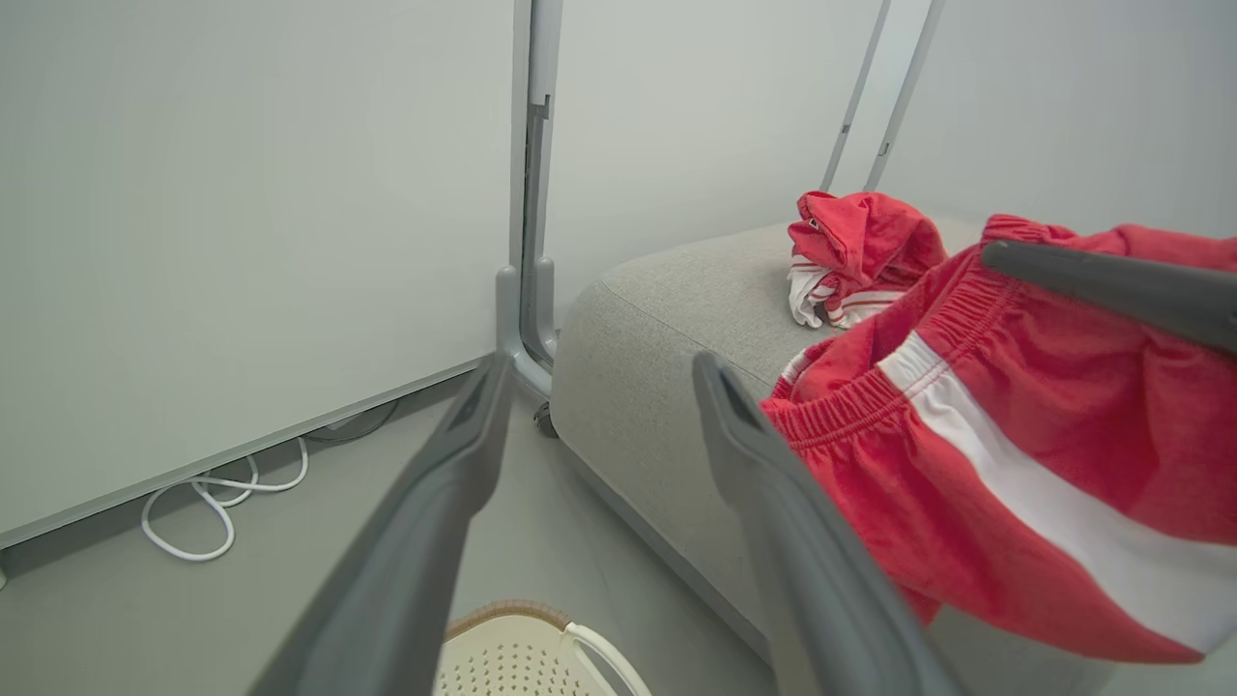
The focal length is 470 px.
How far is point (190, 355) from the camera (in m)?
0.511
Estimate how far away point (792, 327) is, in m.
0.449
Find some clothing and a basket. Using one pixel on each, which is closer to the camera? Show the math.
Clothing: at (1002, 421), depth: about 16.5 cm
Basket: at (513, 653), depth: about 40.8 cm
Compare the depths: 16.5 < 40.8
Closer to the camera: clothing
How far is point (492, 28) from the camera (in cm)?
59.4
